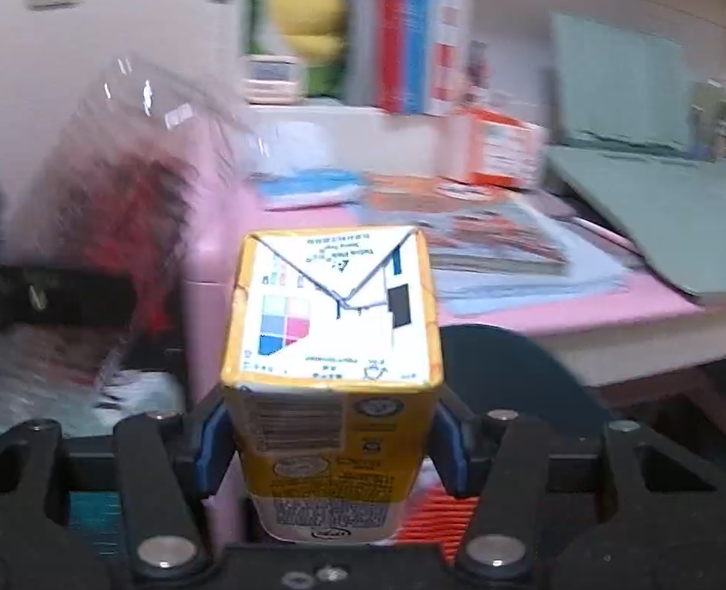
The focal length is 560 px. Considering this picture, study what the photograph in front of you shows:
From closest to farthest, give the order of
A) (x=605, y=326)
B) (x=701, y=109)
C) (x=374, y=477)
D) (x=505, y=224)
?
(x=374, y=477)
(x=605, y=326)
(x=505, y=224)
(x=701, y=109)

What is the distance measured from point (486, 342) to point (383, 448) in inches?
12.58

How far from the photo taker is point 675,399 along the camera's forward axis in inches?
51.93

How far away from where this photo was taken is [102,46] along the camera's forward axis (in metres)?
0.741

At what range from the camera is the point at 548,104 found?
95.4 cm

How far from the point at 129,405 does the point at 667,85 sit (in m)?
1.076

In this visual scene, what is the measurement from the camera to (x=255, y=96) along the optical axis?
66.1cm

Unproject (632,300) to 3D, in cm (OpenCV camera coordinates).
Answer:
(25.7, 0.9, 48.9)

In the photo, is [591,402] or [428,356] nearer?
[428,356]

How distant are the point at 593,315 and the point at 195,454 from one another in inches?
17.13

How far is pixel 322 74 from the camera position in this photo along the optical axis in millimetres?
701

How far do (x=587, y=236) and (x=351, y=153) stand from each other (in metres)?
0.317

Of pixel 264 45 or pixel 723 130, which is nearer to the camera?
pixel 264 45

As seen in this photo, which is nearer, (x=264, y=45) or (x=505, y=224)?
(x=505, y=224)

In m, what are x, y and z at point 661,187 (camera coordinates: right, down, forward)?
(0.432, -0.148, 0.710)

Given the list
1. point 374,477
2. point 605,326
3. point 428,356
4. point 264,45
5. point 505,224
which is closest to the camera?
point 428,356

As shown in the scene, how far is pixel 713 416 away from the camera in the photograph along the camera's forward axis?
118.4 centimetres

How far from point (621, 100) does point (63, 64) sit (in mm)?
919

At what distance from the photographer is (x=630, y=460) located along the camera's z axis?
0.257ft

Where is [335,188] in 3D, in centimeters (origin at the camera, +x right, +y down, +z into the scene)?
(-3.1, -12.0, 62.2)

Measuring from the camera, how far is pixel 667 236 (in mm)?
577

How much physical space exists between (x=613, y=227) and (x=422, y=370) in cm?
62.5

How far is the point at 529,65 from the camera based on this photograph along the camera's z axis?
905 millimetres
